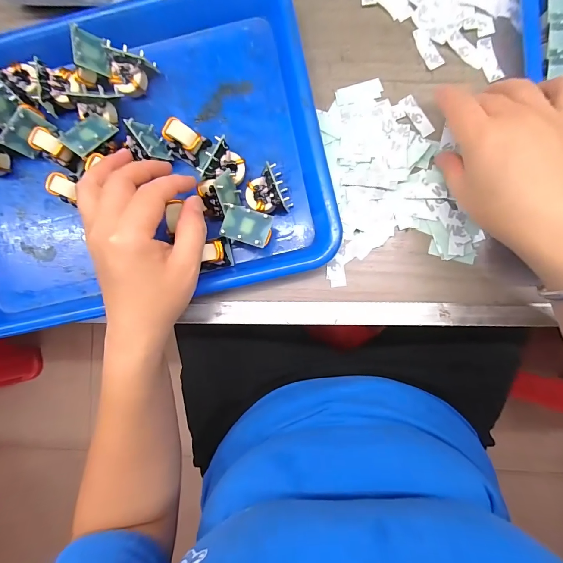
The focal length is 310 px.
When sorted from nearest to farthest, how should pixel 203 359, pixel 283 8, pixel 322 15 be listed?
pixel 283 8, pixel 322 15, pixel 203 359

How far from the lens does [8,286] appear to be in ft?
0.94

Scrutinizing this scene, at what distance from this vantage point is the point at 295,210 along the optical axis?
0.27m

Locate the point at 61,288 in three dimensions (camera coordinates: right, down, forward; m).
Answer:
(-0.197, 0.006, 0.277)

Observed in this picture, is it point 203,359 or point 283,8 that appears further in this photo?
point 203,359

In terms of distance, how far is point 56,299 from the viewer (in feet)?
0.92

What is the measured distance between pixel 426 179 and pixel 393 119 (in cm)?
5.9

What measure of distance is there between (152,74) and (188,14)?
0.204 feet

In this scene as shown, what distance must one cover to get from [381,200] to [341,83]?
0.11 metres

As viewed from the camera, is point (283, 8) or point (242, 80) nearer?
point (283, 8)

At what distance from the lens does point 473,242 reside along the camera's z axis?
26.2cm

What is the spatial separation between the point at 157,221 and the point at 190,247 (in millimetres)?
28

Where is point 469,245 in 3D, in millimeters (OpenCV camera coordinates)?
(159, -31, 262)

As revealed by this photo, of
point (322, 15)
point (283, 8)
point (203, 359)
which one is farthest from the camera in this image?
point (203, 359)

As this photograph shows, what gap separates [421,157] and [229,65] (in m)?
0.19

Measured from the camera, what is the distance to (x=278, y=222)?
0.886ft

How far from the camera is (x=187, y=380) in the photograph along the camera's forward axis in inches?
15.89

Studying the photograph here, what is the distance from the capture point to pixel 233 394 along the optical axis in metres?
0.40

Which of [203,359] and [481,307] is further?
[203,359]

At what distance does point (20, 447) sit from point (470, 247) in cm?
223.6

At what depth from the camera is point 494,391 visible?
39.0cm

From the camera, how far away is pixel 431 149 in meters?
0.27

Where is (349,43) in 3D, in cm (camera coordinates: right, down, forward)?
(6.0, -21.2, 27.4)
